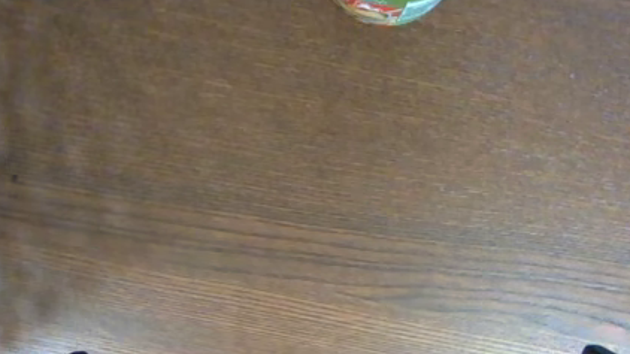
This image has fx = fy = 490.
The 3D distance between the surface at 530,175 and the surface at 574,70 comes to 57 mm.
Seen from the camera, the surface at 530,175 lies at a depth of 248 mm.
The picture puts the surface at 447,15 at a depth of 245 mm.
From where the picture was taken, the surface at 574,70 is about 244 mm away.
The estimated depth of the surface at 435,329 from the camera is 256 mm.
